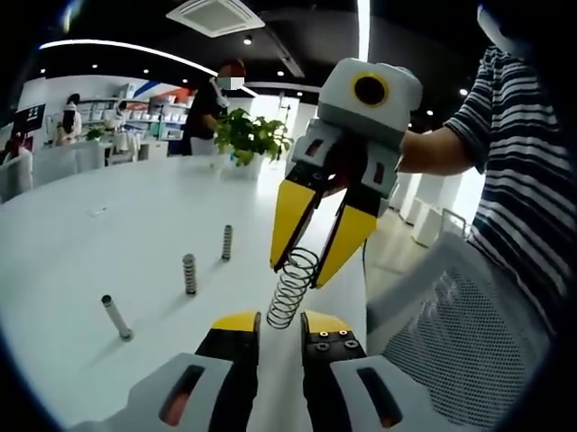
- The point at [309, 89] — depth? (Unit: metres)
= 4.162
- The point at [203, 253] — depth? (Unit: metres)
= 0.286
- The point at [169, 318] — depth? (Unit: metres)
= 0.161
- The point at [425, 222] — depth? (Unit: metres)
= 3.229
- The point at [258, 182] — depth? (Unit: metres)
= 0.828
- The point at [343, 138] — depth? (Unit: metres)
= 0.140
